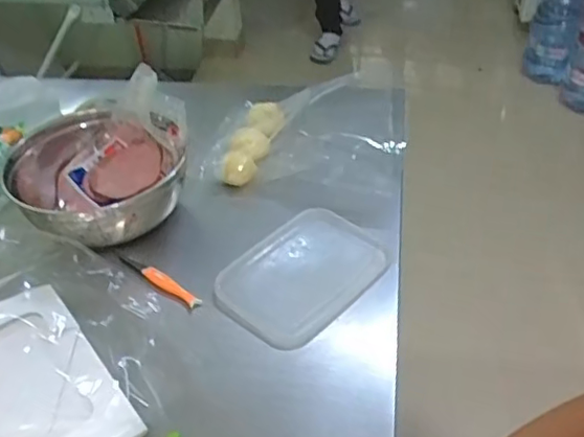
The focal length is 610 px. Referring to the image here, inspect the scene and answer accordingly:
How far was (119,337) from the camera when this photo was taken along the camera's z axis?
0.654 m

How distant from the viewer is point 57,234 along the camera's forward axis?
747mm

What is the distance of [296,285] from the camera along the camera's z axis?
722 mm

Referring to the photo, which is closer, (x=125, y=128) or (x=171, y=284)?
(x=171, y=284)

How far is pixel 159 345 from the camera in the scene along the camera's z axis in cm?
63.8

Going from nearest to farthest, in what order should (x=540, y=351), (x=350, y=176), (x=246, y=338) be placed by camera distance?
(x=246, y=338) → (x=350, y=176) → (x=540, y=351)

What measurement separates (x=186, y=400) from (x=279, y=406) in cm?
9.1

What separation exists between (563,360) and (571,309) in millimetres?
172

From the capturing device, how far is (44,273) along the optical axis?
710 mm

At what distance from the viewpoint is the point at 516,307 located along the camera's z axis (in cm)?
200.7

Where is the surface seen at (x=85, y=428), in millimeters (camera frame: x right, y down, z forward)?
(-196, 199, 579)

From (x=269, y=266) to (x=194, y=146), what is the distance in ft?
0.885

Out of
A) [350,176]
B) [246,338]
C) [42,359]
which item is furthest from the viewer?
[350,176]

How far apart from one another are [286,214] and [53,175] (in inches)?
13.05

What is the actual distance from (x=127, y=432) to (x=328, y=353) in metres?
0.218

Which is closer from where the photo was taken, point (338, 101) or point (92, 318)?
point (92, 318)

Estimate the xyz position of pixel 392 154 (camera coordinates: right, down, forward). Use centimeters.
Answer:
(14.4, -9.2, 87.8)

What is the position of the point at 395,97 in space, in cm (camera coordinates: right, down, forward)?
(16.0, -18.7, 95.5)

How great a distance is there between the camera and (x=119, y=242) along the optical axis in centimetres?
78.2

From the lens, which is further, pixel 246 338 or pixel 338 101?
pixel 338 101

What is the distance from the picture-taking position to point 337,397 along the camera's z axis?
0.614m

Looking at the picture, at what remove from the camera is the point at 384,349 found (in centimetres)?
66.3

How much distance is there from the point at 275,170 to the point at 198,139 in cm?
12.9
